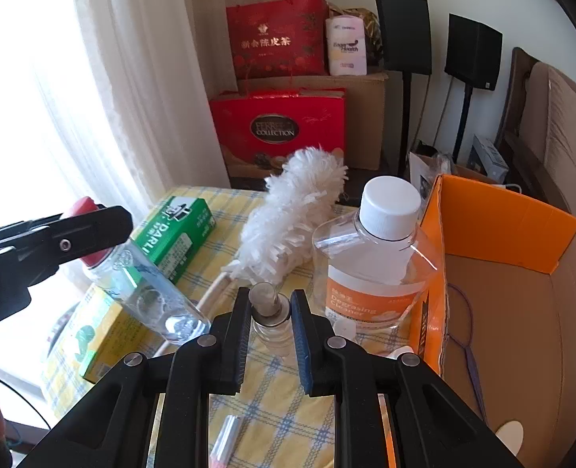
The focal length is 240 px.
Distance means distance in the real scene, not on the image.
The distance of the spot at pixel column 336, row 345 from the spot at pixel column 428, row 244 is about 3.3 inches.
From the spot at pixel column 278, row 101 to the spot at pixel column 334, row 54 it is 8.1 inches.
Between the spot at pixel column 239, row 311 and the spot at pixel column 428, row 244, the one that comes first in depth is the spot at pixel column 239, row 311.
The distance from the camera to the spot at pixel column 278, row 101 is 18.6 inches.
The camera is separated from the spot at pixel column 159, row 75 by 12.4 inches.
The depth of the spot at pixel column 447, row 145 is 30.1 inches.
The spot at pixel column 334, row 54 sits 18.6 inches from the camera.
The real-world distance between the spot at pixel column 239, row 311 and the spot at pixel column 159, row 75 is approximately 16.8 inches.
